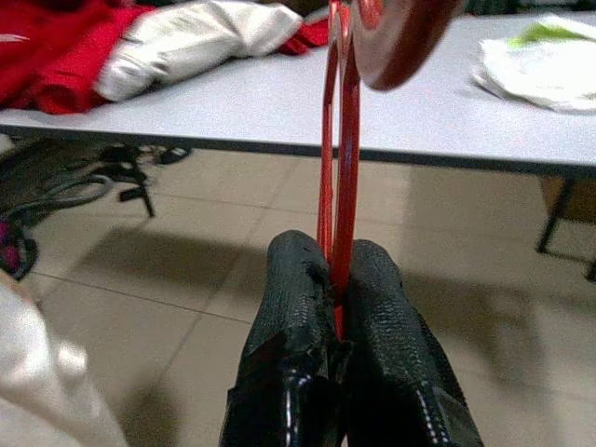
From where this photo was taken, how far away is the spot at 484,356?
925mm
Find the depth of the spot at 421,326.
66mm
How far off is the spot at 468,118 from whoever took this picture?
404mm
Nearer to camera: the spot at 534,147, or the spot at 187,419?
The spot at 534,147
Find the distance between the spot at 182,112 and the camera.
485mm
